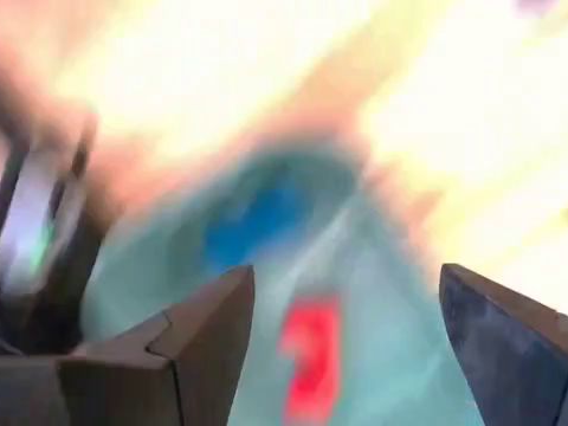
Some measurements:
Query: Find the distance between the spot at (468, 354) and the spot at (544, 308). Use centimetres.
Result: roughly 2.2 cm
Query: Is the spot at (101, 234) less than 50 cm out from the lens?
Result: yes
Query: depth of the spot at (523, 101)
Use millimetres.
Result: roughly 220 mm
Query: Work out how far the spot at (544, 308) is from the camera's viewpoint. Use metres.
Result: roughly 0.073 m
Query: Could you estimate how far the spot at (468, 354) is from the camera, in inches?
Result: roughly 3.4 in
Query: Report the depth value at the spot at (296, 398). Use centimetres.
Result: roughly 25.3 cm
